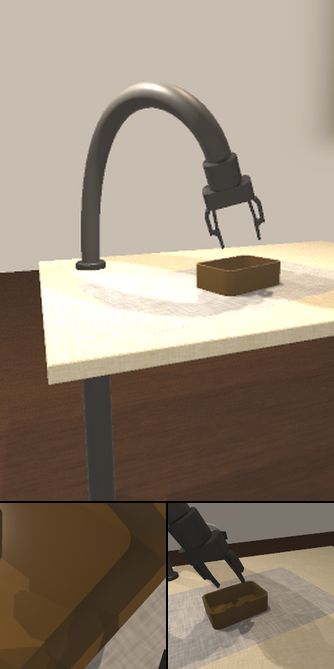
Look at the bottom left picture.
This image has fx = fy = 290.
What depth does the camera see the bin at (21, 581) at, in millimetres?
216 millimetres
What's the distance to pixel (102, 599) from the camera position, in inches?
8.6 inches
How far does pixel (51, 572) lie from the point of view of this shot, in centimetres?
22.4 centimetres
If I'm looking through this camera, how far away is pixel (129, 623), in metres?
0.264 metres
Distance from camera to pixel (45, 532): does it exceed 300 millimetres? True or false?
false
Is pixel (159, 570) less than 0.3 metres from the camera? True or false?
true
